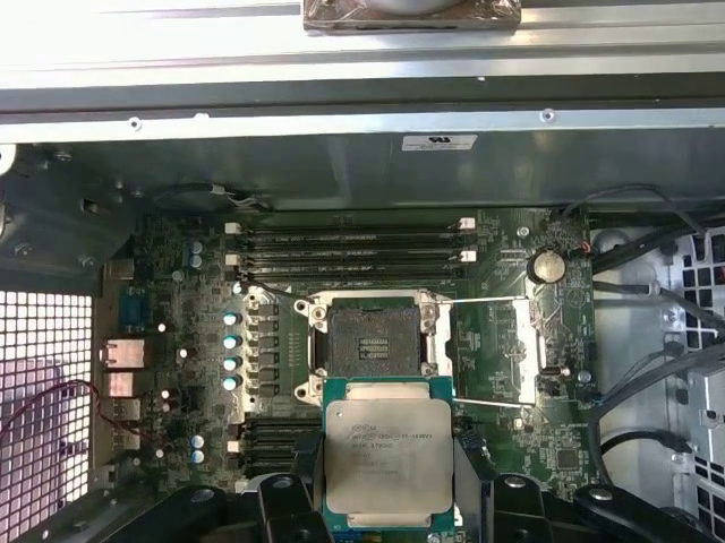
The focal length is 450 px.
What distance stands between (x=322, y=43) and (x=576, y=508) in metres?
0.157

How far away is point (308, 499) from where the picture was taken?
10.4 centimetres

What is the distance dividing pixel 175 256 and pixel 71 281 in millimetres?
68

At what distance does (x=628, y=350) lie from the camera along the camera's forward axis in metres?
0.301

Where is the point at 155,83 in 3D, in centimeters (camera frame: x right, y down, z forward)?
(-6.9, -6.6, 15.2)

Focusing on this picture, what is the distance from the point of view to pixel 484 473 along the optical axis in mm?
121

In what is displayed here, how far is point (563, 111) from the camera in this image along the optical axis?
0.485 feet

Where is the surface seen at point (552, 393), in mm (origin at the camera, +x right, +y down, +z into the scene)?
(123, 74, 286)

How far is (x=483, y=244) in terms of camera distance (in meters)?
0.295

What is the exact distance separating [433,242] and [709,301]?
6.78 inches

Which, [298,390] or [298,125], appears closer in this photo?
[298,125]

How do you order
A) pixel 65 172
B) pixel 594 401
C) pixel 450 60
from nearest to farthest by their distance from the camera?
pixel 450 60
pixel 65 172
pixel 594 401

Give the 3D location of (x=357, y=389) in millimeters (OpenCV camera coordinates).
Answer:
(-1, 40, 160)

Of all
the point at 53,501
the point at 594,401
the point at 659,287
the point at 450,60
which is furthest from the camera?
the point at 659,287

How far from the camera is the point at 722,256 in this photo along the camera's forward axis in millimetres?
262

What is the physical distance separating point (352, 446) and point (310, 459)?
0.90 inches

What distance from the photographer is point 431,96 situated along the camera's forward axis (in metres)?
0.148

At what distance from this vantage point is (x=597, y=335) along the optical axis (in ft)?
0.990

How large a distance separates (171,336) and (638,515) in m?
0.270

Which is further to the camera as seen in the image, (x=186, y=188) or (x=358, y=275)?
(x=358, y=275)

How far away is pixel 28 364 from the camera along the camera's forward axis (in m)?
0.210

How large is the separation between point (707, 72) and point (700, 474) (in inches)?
10.14

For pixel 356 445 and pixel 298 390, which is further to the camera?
pixel 298 390
